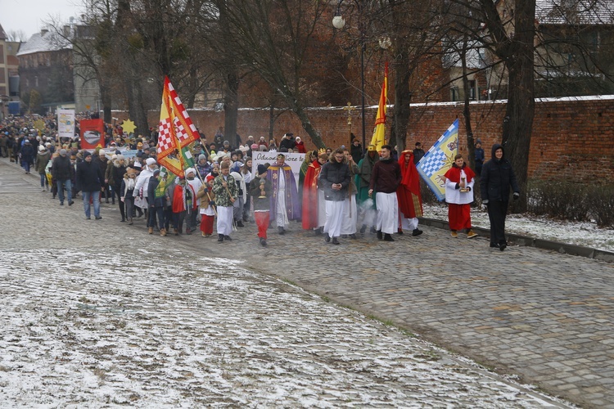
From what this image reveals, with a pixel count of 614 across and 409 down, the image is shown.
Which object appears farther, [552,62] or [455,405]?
[552,62]

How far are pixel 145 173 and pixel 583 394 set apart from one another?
46.1ft

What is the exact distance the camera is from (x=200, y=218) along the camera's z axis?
61.4ft

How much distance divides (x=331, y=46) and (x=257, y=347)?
33448 mm

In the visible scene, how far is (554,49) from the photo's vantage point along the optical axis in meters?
19.0

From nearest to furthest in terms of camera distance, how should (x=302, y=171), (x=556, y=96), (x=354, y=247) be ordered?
(x=354, y=247), (x=302, y=171), (x=556, y=96)

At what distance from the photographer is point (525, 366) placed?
757 cm

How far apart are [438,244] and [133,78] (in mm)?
25050

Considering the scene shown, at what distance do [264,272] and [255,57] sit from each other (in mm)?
12118

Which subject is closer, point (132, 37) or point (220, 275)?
point (220, 275)

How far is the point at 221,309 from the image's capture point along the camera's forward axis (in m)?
9.55

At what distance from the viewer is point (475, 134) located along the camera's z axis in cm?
2984

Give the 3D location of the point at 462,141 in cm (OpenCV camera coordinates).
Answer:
(560, -226, 3003)

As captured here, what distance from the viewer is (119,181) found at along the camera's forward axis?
2264 cm

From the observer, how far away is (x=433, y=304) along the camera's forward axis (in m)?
10.1

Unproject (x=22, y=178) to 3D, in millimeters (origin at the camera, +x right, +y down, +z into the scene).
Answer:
(-12398, -1124, 36250)

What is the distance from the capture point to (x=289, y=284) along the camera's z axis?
11875 millimetres

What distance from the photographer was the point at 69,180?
931 inches

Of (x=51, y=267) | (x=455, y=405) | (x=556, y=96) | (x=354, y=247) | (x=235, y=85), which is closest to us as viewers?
(x=455, y=405)

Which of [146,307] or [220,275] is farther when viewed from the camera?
[220,275]

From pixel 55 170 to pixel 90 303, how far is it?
14.8 meters

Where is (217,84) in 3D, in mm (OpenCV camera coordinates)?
(-3964, -5304, 36781)

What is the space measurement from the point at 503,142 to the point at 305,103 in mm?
16025
